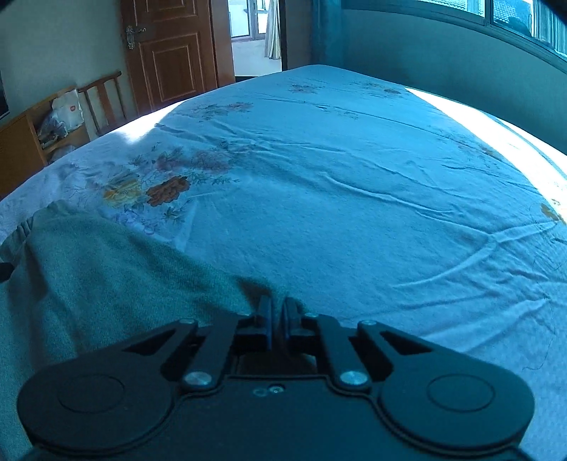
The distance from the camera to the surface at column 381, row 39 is 102 centimeters.
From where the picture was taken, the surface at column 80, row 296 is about 15 centimeters away.
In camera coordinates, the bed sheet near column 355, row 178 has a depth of 29 centimeters.
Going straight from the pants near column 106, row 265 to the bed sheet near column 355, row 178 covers 27 centimeters.
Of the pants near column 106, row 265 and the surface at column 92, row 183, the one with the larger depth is the surface at column 92, row 183.
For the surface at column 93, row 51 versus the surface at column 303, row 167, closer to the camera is the surface at column 303, row 167.
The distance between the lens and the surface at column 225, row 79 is 202 centimeters.
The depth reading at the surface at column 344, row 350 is 7 centimeters.
